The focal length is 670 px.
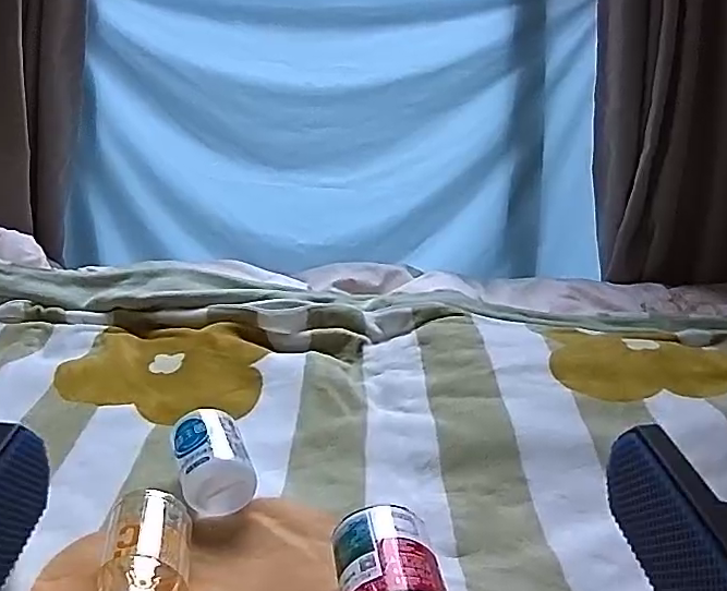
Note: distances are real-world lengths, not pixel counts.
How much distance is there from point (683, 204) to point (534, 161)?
314 millimetres

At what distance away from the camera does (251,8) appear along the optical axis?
1.18 meters

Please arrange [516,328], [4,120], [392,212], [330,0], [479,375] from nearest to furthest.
[479,375] < [516,328] < [4,120] < [330,0] < [392,212]

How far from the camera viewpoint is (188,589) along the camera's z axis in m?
0.39

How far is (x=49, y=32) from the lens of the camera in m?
1.02

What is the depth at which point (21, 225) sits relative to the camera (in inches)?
43.31

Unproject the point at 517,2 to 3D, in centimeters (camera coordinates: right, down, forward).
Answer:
(30.4, -55.8, 118.4)

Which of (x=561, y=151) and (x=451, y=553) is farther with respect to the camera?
(x=561, y=151)

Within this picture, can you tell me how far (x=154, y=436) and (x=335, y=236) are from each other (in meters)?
0.76

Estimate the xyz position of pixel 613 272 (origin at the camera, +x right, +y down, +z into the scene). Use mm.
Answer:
(472, -38, 1206)

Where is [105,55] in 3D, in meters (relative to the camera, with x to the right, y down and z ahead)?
(-0.502, -0.464, 1.176)

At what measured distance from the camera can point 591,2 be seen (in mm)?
1162

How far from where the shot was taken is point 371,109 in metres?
1.25

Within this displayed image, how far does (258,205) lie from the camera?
1.28 meters

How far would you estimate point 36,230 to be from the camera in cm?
116.3

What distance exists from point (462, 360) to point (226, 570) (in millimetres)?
385

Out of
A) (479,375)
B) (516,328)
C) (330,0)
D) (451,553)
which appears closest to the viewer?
(451,553)

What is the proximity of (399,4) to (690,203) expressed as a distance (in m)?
0.67

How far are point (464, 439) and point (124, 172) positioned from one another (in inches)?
36.34

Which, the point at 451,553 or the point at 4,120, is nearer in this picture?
the point at 451,553

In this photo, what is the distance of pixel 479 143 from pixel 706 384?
756mm

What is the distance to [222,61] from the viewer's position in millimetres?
1203

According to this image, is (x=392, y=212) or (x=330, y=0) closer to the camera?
(x=330, y=0)
